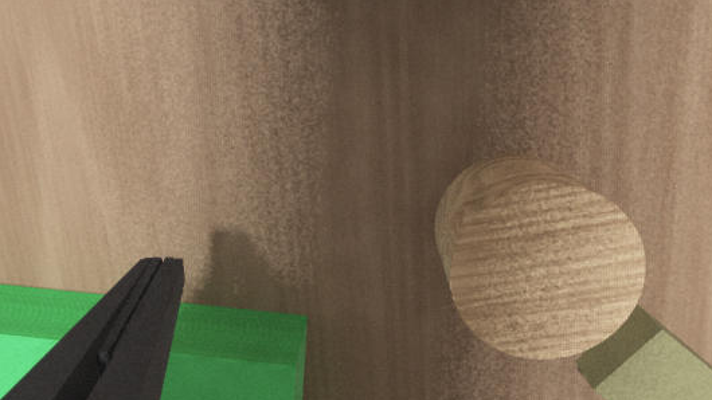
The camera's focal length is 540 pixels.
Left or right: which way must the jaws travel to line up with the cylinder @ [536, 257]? right
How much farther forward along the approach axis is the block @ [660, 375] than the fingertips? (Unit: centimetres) approximately 2.0 centimetres
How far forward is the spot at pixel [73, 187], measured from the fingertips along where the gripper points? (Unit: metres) approximately 0.058 metres
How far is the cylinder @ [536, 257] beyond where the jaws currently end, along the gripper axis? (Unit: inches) approximately 0.3 inches
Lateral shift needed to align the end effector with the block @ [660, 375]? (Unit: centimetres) right by 14.6 centimetres
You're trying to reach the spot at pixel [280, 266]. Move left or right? right
